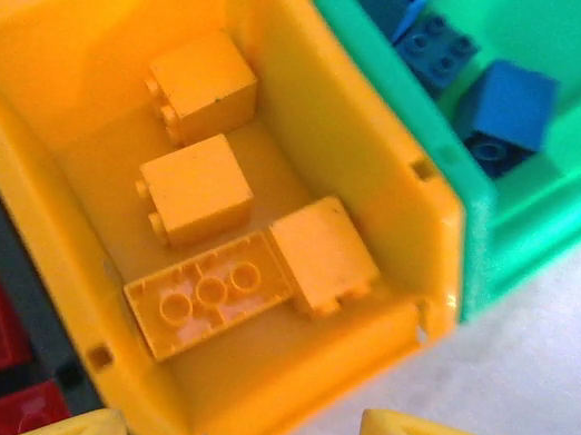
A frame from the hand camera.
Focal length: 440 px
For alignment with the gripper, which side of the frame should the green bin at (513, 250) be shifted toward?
left
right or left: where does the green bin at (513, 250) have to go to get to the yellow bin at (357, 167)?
left
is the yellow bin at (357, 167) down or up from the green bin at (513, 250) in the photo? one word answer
up
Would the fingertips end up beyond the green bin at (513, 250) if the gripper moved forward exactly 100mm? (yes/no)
yes
